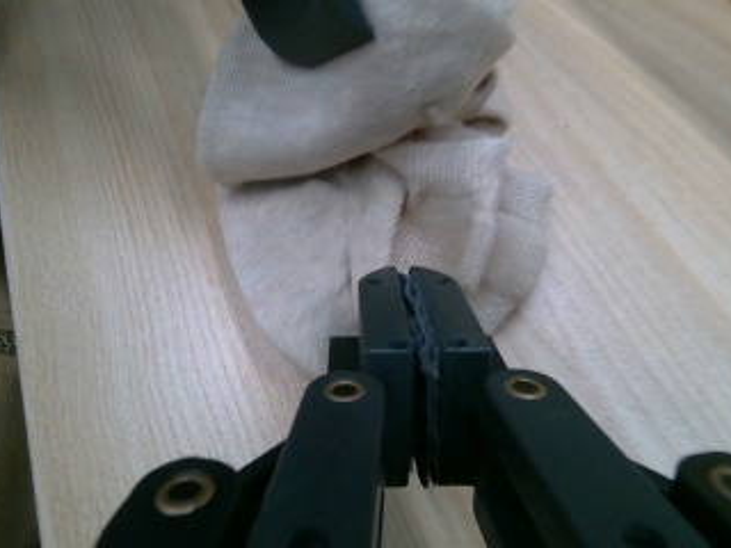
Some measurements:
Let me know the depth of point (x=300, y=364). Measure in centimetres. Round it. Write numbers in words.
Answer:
Eleven centimetres.
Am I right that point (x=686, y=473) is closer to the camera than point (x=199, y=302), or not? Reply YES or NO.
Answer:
YES.
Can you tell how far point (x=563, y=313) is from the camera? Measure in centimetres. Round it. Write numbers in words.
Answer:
Twelve centimetres.
